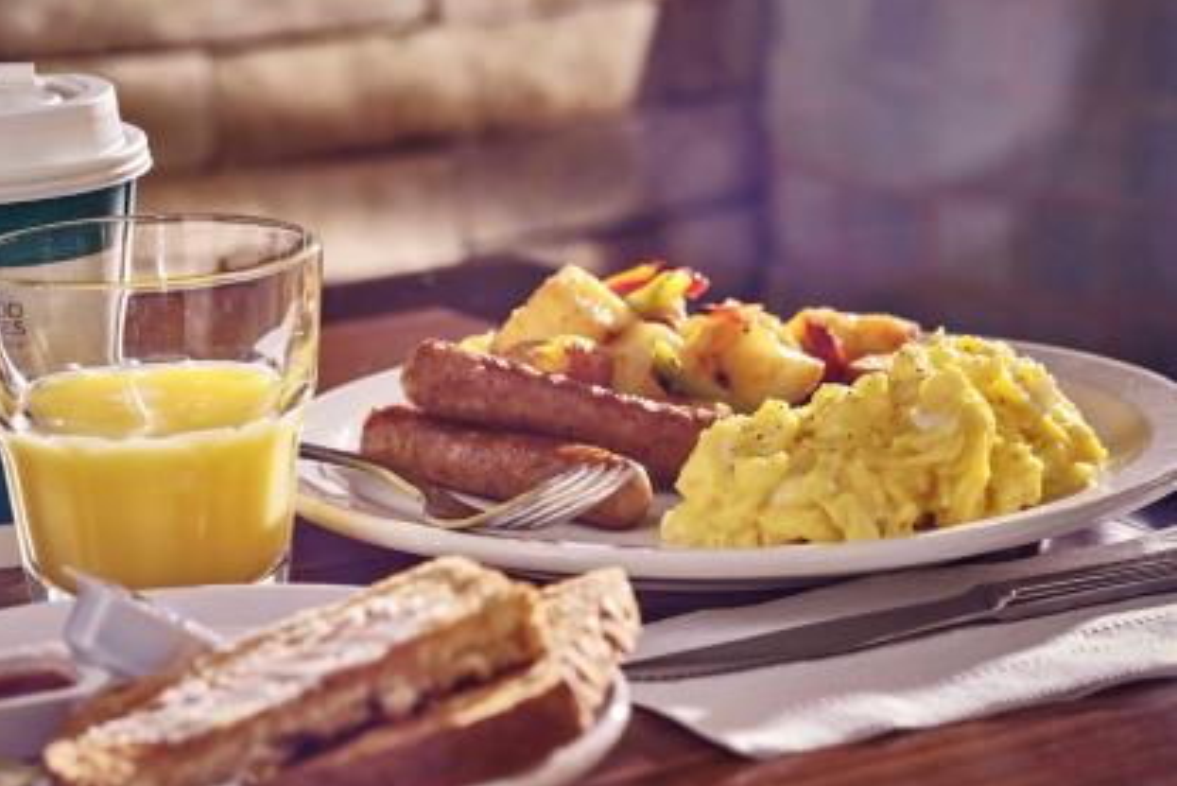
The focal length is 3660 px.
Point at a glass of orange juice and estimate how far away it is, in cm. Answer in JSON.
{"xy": [148, 393], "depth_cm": 88.8}
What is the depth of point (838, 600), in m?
0.885
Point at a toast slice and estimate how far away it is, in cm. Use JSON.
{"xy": [290, 690], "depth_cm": 72.7}
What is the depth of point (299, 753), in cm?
72.9
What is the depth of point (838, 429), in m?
0.906
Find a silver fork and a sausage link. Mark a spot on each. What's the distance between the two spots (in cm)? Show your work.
Silver fork: pixel (494, 515), depth ≈ 91.7 cm
Sausage link: pixel (551, 407), depth ≈ 97.2 cm
Offset in the image plane ≈ 3.1 cm
Depth offset = 97.2 − 91.7 = 5.5 cm
Total distance = √(offset in the image plane² + depth offset²) = √(3.1² + 5.5²) = 6.3 cm
